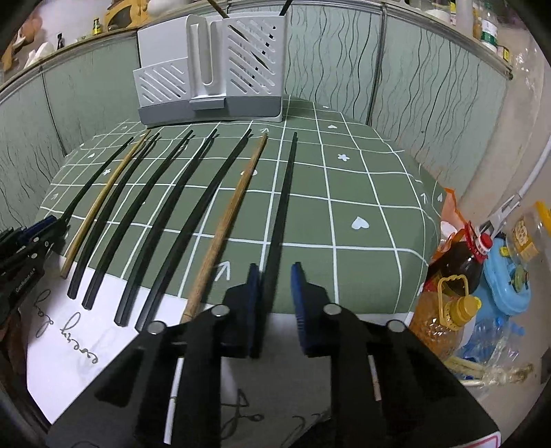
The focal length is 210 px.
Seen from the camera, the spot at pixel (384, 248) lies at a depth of 5.5 in.
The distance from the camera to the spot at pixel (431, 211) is 7.5 in.
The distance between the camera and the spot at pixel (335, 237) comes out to 5.8 in.
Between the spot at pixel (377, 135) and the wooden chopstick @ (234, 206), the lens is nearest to the wooden chopstick @ (234, 206).
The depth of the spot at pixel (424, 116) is 17.0 in.
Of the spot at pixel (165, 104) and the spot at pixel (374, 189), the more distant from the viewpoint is the spot at pixel (165, 104).
